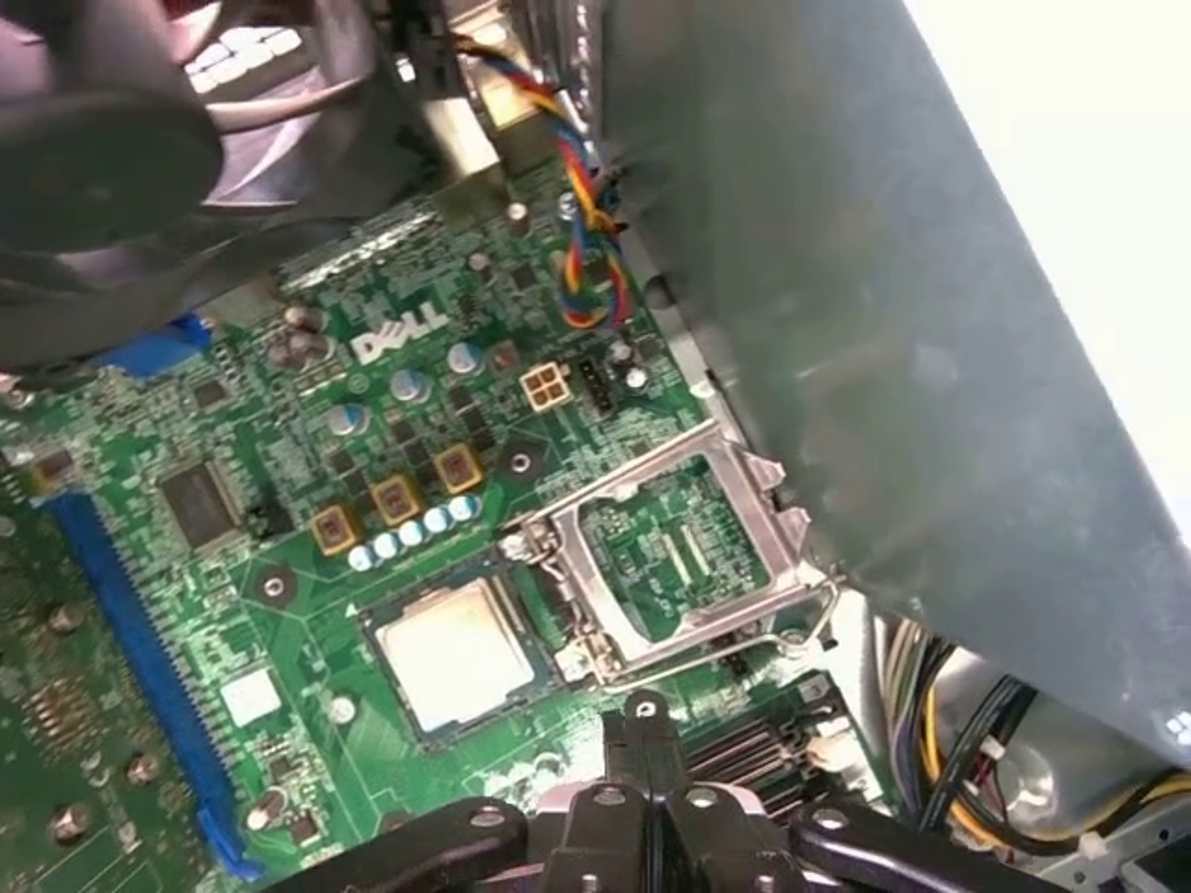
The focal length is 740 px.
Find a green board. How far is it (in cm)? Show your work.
Location: (332, 745)
Endpoints: (179, 667), (683, 383)
Apparent size = √((683 − 179)² + (667 − 383)²) = 579 px
Physical size ≈ 15.8 cm
Depth = focal length × physical size / apparent size = 740 × 15.8 / 579 = 20.2 cm
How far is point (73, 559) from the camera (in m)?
0.186
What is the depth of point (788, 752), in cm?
19.1
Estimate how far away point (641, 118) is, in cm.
15.0
